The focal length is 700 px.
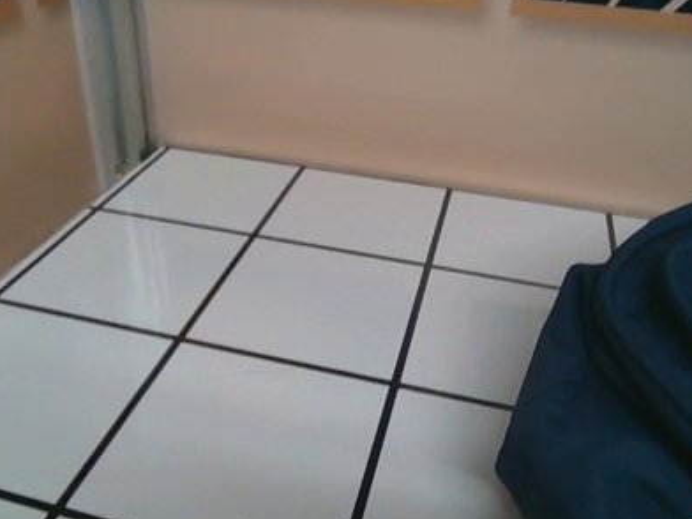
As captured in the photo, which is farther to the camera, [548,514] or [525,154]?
[525,154]

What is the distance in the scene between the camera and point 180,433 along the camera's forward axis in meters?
0.26

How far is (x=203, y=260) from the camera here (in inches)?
14.67

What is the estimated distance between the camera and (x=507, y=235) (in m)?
0.41

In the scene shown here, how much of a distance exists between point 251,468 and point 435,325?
122 millimetres

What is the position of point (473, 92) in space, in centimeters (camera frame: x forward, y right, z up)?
(46.5, 8.3, 10.8)

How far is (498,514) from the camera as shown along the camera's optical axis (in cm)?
24.0

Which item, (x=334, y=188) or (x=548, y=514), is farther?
(x=334, y=188)

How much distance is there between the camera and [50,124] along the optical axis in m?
0.45

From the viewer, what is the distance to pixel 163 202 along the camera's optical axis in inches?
16.81

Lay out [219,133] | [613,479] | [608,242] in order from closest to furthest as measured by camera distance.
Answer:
1. [613,479]
2. [608,242]
3. [219,133]

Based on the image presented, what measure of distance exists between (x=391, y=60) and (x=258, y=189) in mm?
122

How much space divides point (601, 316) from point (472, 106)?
0.27m

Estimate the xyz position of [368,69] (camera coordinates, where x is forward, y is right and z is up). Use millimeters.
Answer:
(473, 14, 126)

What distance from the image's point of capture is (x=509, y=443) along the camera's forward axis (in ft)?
0.72

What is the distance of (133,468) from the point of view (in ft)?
0.81

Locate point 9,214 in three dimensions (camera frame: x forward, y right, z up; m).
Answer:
(0.432, -0.212, 0.028)

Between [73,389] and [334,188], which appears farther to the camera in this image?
[334,188]

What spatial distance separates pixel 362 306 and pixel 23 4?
268mm

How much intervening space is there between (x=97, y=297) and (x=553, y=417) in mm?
225

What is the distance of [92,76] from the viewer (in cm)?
46.6

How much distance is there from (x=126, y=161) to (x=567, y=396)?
0.39 meters

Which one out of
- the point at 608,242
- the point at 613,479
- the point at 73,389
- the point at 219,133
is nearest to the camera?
the point at 613,479
